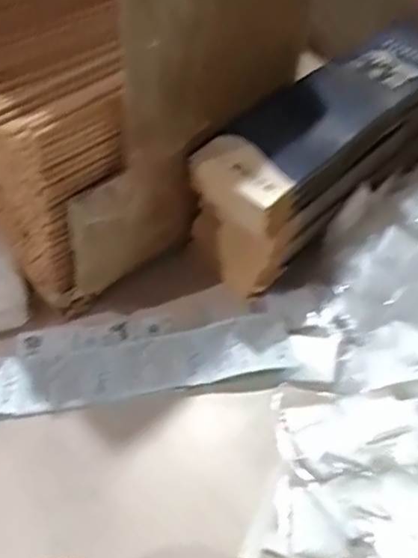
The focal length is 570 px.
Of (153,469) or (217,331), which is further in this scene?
(217,331)

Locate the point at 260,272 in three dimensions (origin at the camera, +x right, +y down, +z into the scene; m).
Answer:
(0.041, -0.005, 0.457)

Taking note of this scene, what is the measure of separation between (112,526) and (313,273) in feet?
0.87

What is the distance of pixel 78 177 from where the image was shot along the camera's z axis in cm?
39.0

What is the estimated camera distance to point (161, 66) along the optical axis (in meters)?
0.36

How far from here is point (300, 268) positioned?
0.50 m

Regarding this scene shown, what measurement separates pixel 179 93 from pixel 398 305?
243mm

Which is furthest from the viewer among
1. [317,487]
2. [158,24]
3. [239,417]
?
[239,417]

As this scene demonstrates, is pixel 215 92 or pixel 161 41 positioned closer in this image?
pixel 161 41

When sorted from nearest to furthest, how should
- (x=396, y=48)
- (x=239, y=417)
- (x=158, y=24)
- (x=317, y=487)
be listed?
(x=158, y=24) → (x=317, y=487) → (x=239, y=417) → (x=396, y=48)

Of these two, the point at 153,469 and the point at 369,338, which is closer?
the point at 153,469

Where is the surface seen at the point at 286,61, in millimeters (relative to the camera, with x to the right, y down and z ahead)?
(62, -173, 461)

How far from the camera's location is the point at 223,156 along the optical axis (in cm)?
42.4

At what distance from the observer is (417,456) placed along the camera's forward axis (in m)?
0.39

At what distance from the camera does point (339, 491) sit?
1.259ft

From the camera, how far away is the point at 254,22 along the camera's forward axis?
407mm

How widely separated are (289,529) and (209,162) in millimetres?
262

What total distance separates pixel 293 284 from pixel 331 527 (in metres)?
0.20

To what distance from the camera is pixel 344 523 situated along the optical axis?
1.217 feet

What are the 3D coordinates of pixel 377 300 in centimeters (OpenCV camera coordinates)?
(13.9, 1.8, 47.0)

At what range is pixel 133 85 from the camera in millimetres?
355

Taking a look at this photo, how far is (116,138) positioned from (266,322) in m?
0.19

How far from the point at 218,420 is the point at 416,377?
152mm
